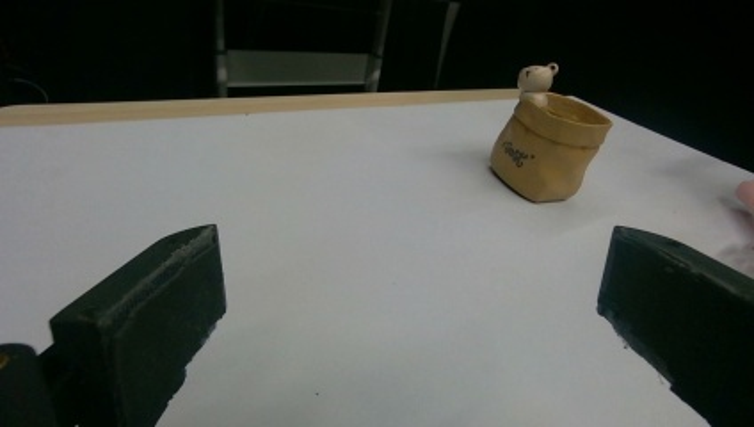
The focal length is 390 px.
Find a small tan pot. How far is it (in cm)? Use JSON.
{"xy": [550, 137], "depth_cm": 31.1}
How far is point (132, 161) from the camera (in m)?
0.288
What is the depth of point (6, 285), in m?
0.186
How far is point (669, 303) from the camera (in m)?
0.070
